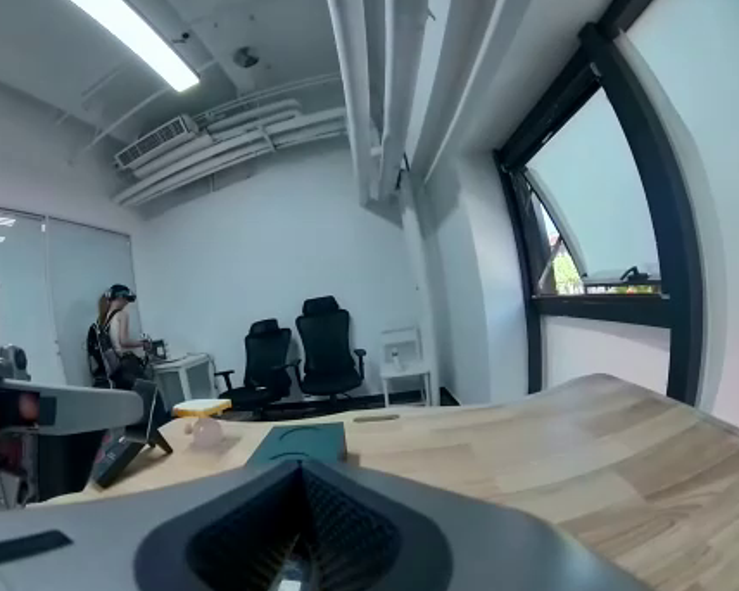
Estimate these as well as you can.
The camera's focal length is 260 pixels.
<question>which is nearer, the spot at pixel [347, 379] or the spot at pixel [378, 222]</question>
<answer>Looks like the spot at pixel [347, 379].</answer>
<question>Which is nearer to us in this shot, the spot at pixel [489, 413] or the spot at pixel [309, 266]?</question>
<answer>I'd say the spot at pixel [489, 413].</answer>
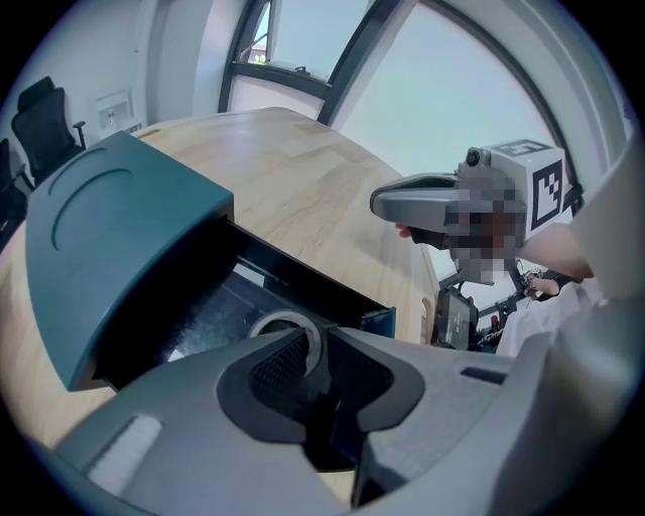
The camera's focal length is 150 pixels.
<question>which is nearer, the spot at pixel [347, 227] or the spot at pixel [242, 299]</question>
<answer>Looks like the spot at pixel [242, 299].</answer>
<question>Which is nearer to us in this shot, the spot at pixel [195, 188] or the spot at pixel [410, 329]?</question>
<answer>I'd say the spot at pixel [195, 188].</answer>
